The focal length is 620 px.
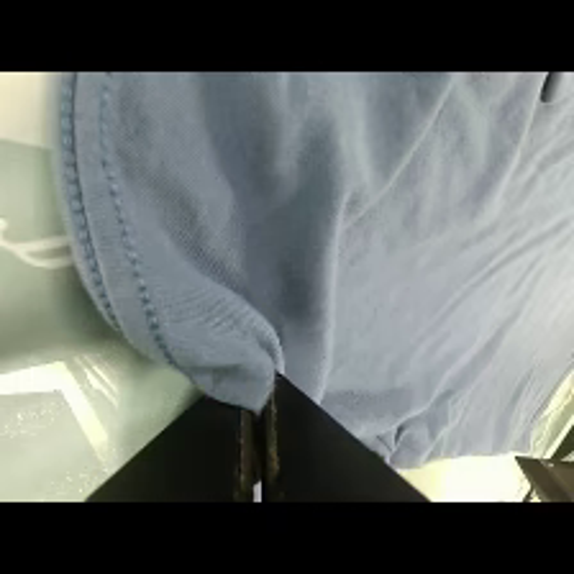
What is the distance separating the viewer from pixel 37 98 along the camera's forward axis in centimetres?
10.8

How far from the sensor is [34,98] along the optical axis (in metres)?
0.108

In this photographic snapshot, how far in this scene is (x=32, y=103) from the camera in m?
0.108
